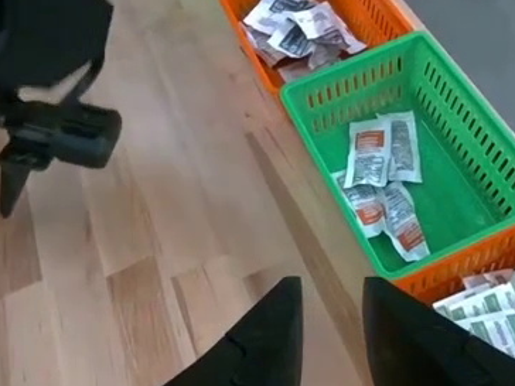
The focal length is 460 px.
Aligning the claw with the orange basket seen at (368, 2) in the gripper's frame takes 5 centimeters right and 9 centimeters up.
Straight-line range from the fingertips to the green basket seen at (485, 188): 23 centimeters.
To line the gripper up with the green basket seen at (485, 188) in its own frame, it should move 12 centimeters right and 4 centimeters down.
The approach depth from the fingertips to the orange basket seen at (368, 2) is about 30 centimeters.
